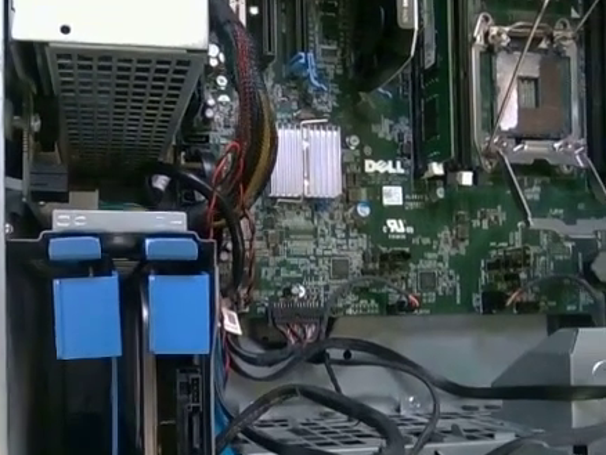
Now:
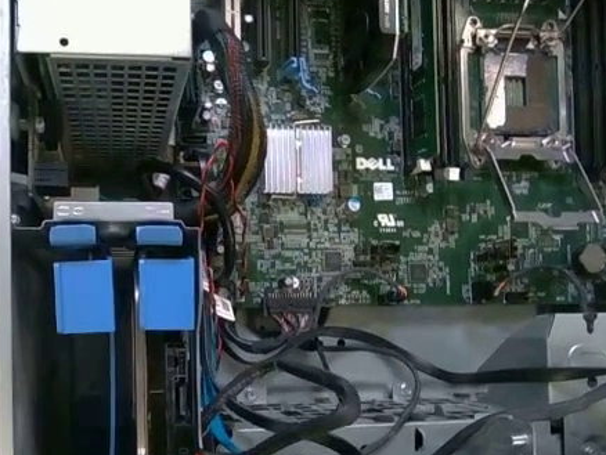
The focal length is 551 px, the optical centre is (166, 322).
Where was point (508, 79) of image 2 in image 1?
[520, 80]
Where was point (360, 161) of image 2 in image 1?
[369, 163]
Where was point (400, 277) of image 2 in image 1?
[409, 285]
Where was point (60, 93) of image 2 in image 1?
[57, 87]
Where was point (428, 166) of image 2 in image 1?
[440, 170]
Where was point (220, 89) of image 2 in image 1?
[223, 85]
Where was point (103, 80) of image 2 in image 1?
[106, 74]
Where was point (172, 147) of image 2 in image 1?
[173, 147]
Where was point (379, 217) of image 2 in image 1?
[388, 223]
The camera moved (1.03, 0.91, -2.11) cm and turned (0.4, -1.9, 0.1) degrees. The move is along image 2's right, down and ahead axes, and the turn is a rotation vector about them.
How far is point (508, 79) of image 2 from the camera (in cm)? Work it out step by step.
Same point in image 1: (520, 80)
Lens distortion: too large to triangulate
Estimated depth ≈ 36.3 cm
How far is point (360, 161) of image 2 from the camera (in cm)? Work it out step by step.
Same point in image 1: (369, 163)
Lens distortion: small
Without the rotation = (369, 163) rotated by (-0.4, 1.9, -0.1) degrees = (389, 165)
Disparity in x = 389 − 360 = 29 px
Pixels from centre = 389 − 166 = 223 px
Depth = (focal length × move right − pixels from centre × move ahead) ÷ disparity = (551 × 1.03 − 223 × (-2.11)) ÷ 29 = (567.53 − (-470.53)) ÷ 29 = 1038.06 ÷ 29 = 35.8 cm
